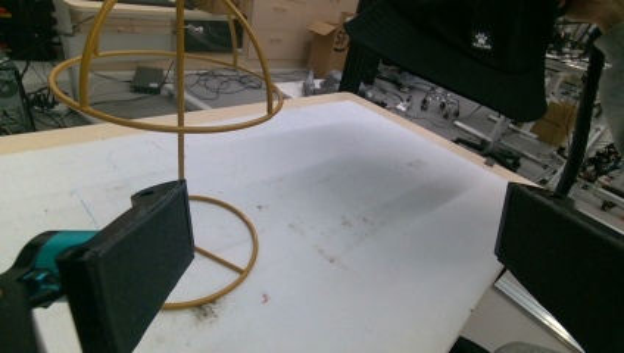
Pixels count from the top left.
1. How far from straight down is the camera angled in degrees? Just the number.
58
